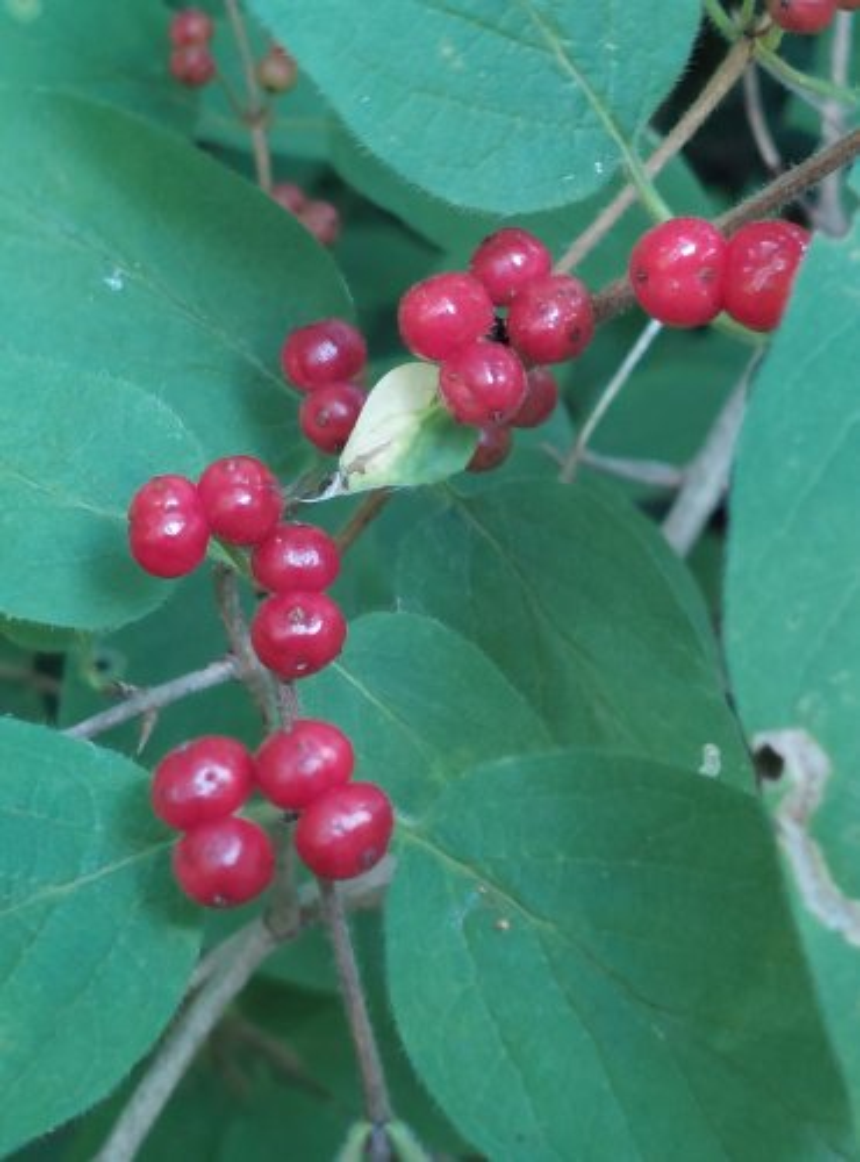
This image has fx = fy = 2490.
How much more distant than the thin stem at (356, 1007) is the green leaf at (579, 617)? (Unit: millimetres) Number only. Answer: 25
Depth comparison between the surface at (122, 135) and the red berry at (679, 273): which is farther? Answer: surface at (122, 135)
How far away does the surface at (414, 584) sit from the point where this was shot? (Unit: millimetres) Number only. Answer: 187
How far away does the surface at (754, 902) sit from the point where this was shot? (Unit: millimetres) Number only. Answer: 148
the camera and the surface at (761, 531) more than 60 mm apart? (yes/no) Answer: yes
